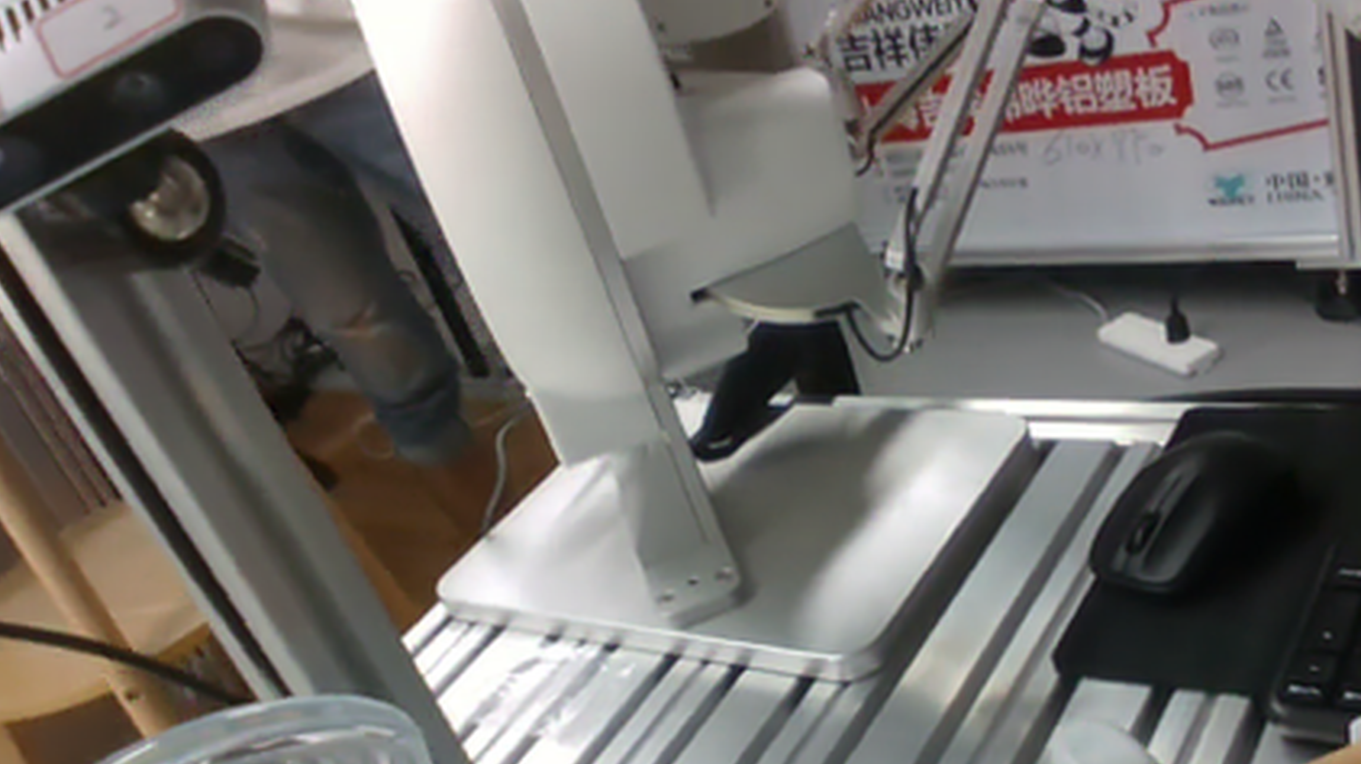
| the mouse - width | 5.8 cm |
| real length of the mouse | 10.0 cm |
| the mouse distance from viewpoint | 62.9 cm |
